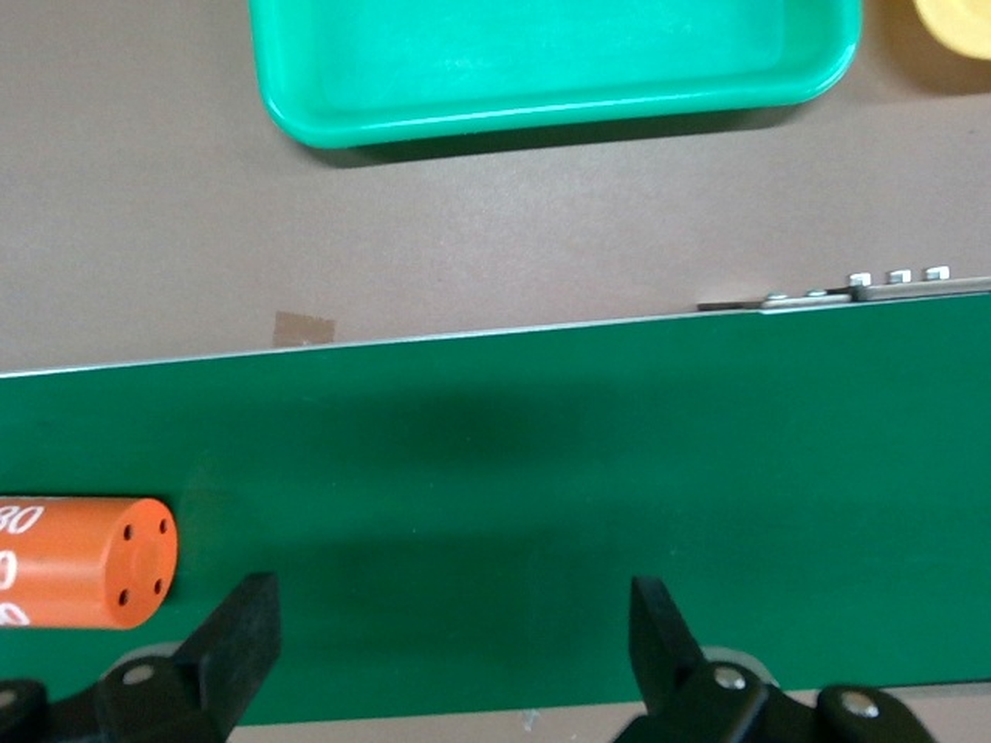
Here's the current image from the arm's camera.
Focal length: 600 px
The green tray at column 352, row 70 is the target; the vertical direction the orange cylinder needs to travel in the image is up.
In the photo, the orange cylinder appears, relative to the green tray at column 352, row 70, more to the left.
